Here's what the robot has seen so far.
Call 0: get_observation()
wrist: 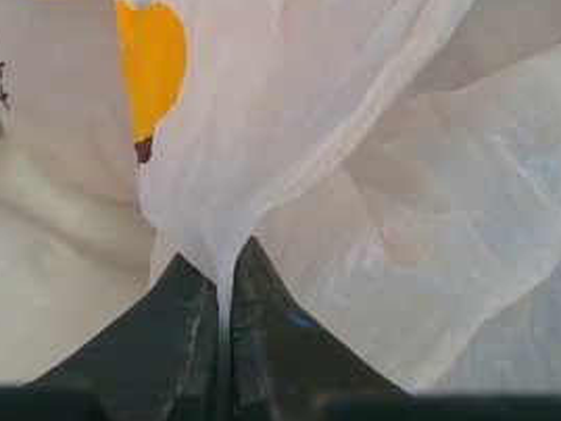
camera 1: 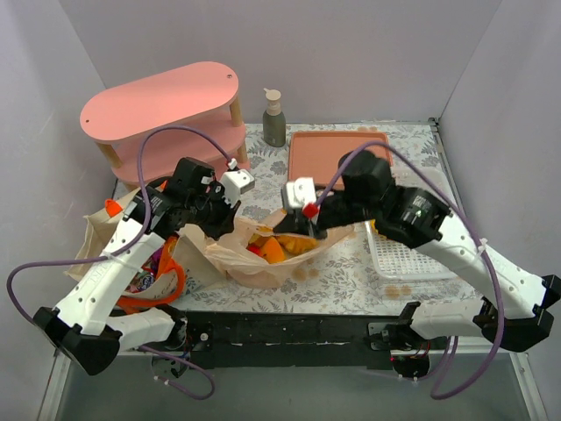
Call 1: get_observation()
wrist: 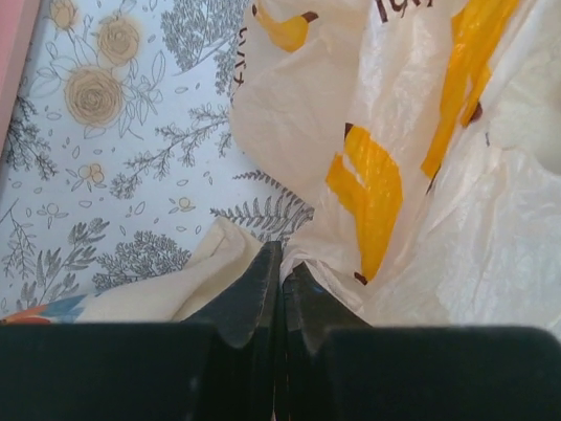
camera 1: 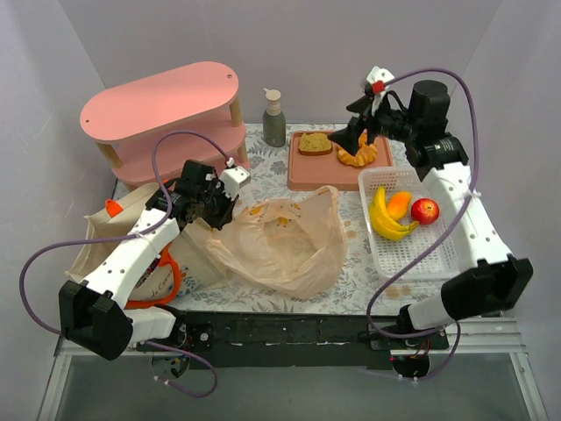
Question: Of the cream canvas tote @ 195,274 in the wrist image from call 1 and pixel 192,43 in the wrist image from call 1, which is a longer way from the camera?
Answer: Pixel 192,43 in the wrist image from call 1.

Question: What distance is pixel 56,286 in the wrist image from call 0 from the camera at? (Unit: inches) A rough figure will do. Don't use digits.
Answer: Eleven inches.

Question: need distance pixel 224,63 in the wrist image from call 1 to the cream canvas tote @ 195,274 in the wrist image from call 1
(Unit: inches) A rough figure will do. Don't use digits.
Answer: Five inches.

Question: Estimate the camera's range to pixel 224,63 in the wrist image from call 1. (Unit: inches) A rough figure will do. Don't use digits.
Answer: Eleven inches.

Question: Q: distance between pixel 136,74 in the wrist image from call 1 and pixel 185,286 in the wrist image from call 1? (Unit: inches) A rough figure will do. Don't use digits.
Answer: Six inches.

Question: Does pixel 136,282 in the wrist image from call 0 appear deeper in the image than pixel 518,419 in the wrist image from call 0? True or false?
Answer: True.

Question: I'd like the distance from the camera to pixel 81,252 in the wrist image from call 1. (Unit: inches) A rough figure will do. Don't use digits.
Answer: Twelve inches.

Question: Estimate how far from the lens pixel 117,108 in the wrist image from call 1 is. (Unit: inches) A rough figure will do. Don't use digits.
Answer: Eleven inches.

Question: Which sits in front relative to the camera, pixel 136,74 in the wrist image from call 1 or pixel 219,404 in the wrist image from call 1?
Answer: Pixel 219,404 in the wrist image from call 1.

